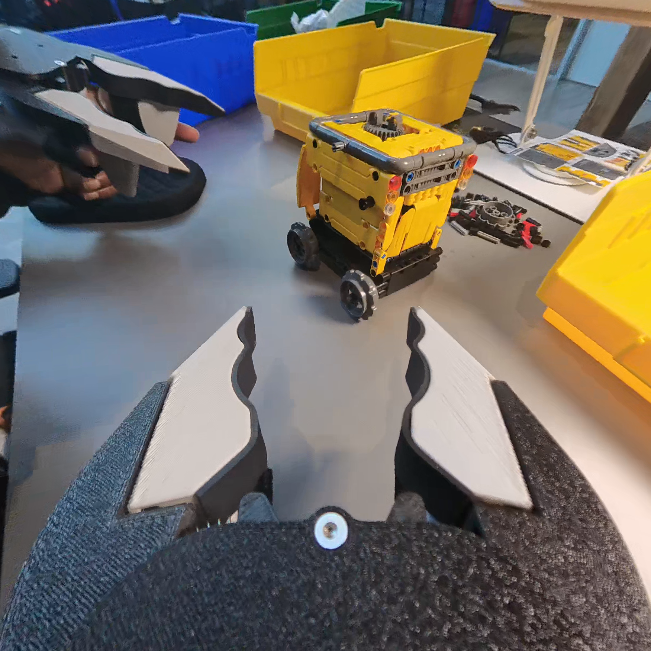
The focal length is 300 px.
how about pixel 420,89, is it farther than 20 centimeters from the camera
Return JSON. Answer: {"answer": true}
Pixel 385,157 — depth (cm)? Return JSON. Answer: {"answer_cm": 18.1}
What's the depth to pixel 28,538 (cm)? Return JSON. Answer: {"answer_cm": 15.7}
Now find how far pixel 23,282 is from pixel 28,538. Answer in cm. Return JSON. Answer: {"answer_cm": 23.3}
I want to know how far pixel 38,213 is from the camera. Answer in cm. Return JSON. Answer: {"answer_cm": 34.4}
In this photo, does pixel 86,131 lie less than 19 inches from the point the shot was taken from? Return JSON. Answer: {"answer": true}
